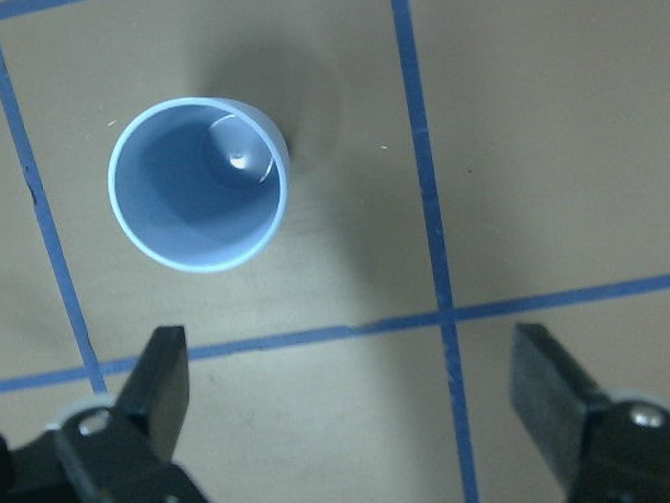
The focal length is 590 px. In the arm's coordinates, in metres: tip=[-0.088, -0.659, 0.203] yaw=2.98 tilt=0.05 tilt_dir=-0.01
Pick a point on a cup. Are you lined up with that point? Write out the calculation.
Cup: pixel (199, 165)
Where the gripper would land: (348, 191)
Gap right in the image ≈ -0.087 m
Gap up in the image ≈ 0.018 m
Image right, in the arm's axes = (cos(yaw), sin(yaw)) = (cos(2.98), sin(2.98)) = (-0.987, 0.161)
Image up, in the arm's axes = (-sin(yaw), cos(yaw)) = (-0.161, -0.987)
Move = gap right * image right + gap up * image up = -0.087 * (-0.987, 0.161) + 0.018 * (-0.161, -0.987) = (0.083, -0.032) m
Goal = tip + move = (-0.088, -0.659) + (0.083, -0.032) = (-0.005, -0.691) m
Distance to move = sqrt(0.083^2 + (-0.032)^2) = 0.089 m
Lined up (within 0.02 m)? 0.089 >= 0.02, so no
